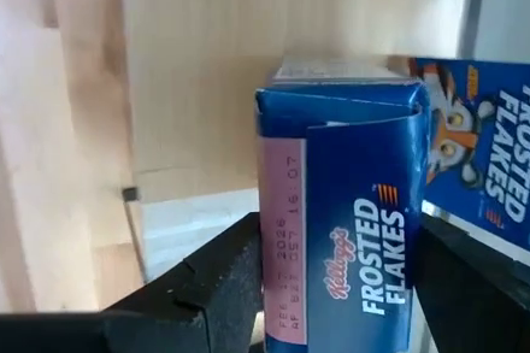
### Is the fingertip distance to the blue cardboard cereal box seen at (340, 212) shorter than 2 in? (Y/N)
Y

